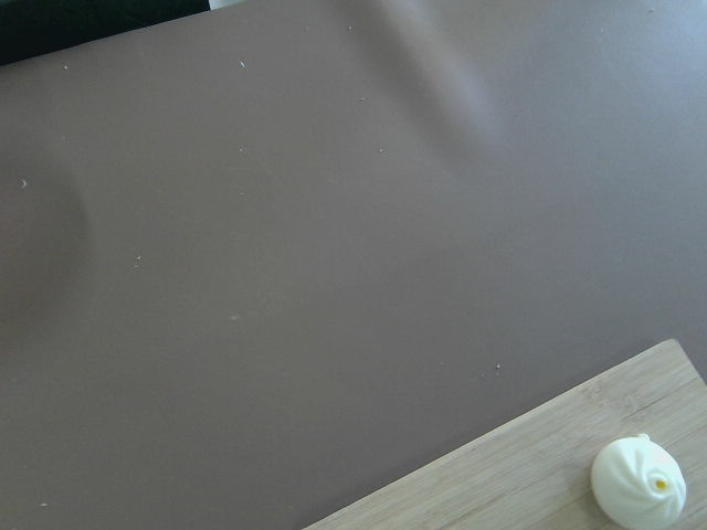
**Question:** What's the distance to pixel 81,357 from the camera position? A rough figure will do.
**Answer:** Its depth is about 382 millimeters.

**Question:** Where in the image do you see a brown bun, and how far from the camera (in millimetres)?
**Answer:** I can't spot any brown bun.

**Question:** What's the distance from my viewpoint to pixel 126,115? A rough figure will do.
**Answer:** Looks like 460 millimeters.

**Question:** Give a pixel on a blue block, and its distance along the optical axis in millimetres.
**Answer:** This photo doesn't show any blue block.

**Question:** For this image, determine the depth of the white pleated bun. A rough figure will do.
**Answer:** I'd say 338 millimeters.

